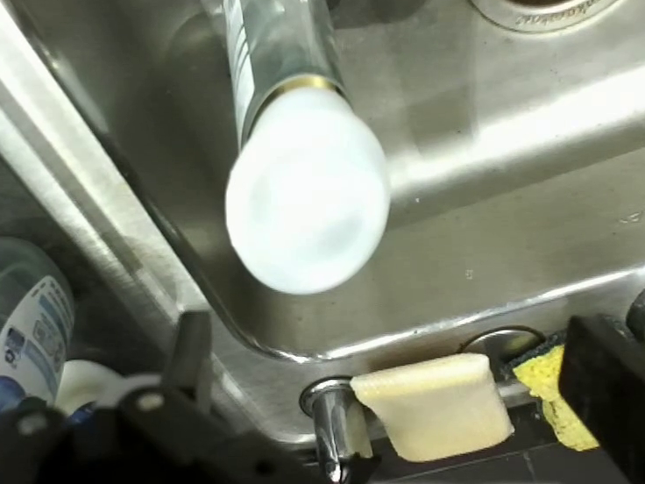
> In the actual world, the point at (182, 87) is how far from the point at (332, 137) (cm)? Roughly is fine.
~22 cm
> Could you estimate how far the cream sponge located at (437, 412) is from the camera (cm)? Roughly is fine.
~37 cm
> What distance is the point at (386, 259) from the camera at (cm)? Roughly is fine.
~42 cm
